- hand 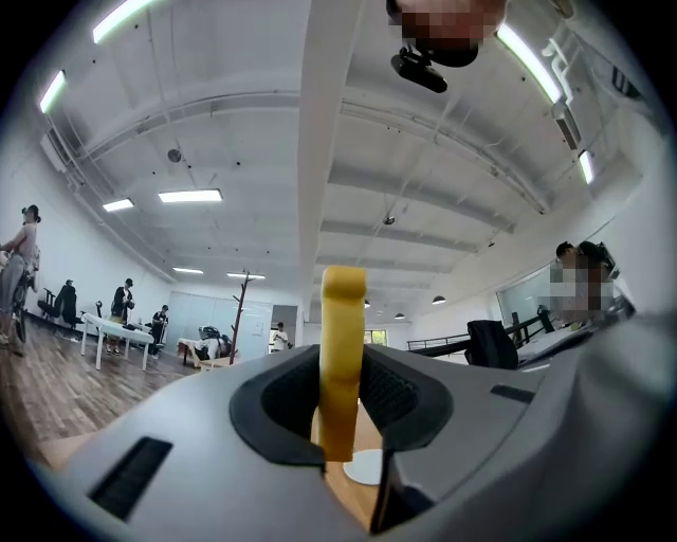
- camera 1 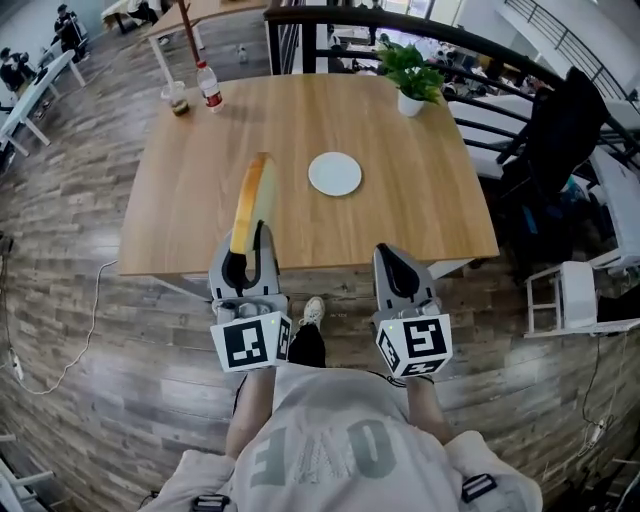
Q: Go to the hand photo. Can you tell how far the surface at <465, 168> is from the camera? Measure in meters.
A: I'd estimate 2.23 m.
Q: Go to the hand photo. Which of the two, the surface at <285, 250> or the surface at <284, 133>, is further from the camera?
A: The surface at <285, 250>, it's more distant.
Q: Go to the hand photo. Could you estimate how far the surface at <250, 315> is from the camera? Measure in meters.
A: The surface at <250, 315> sits about 5.38 m away.
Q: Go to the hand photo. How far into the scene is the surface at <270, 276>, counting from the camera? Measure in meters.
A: About 6.08 m from the camera.
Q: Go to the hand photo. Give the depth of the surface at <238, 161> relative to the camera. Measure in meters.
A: About 2.20 m.
